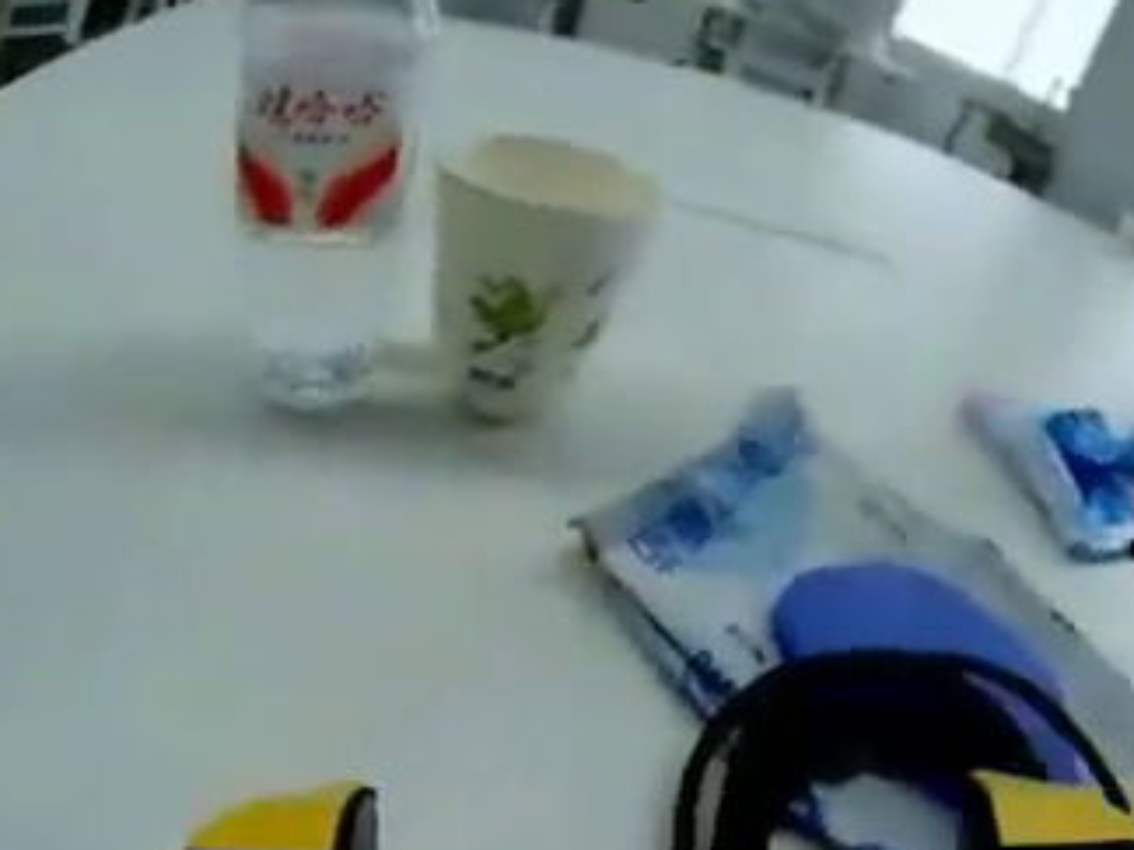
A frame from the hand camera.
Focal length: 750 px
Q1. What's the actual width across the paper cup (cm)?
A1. 5.5 centimeters

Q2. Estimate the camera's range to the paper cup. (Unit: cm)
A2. 19.4 centimeters

